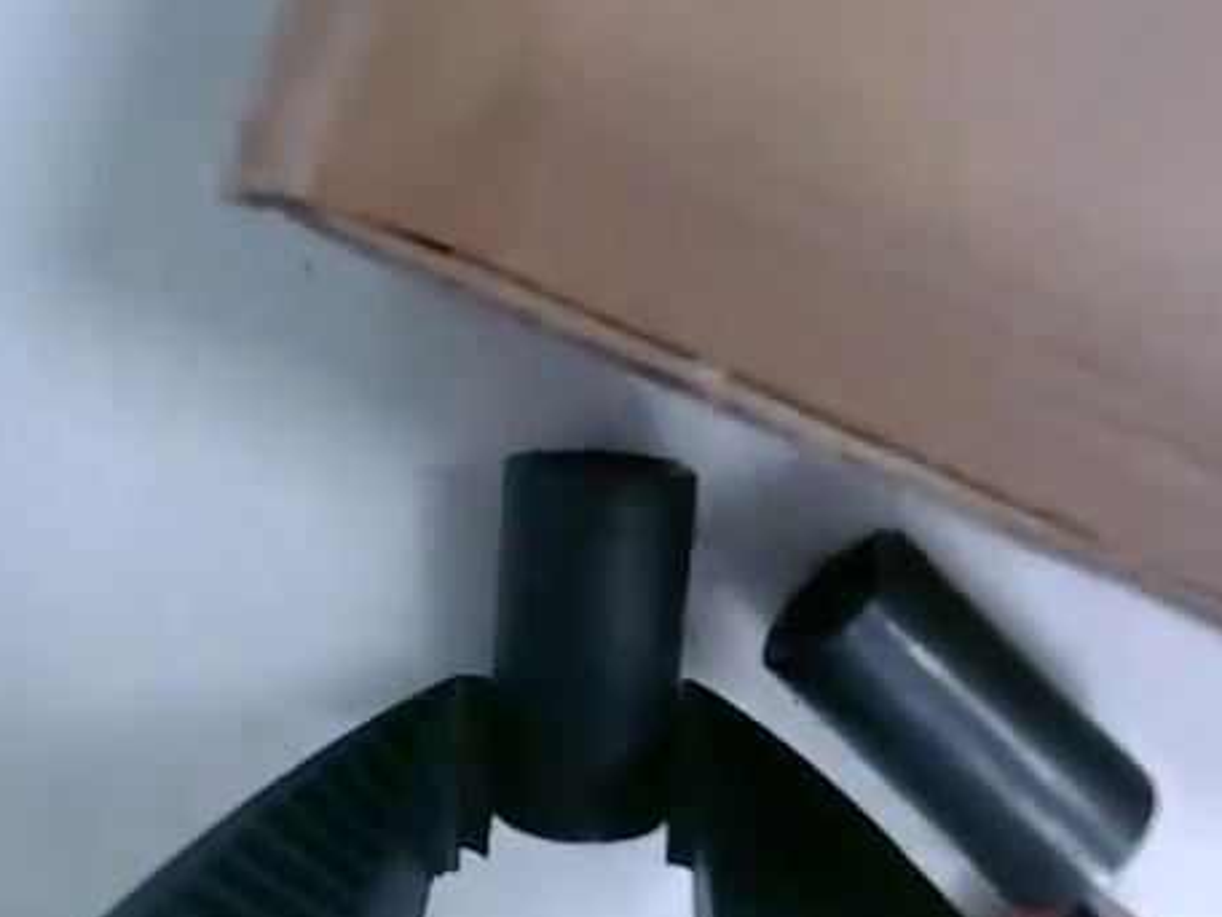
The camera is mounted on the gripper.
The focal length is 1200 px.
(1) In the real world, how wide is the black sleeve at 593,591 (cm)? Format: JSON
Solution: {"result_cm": 1.7}
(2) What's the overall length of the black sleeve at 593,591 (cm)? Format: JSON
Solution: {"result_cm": 3.6}
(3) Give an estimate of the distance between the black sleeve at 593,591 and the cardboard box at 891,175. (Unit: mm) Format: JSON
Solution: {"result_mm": 46}
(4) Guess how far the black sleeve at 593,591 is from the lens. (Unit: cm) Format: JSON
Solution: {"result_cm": 10.5}
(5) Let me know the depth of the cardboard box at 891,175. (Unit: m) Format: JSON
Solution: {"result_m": 0.109}
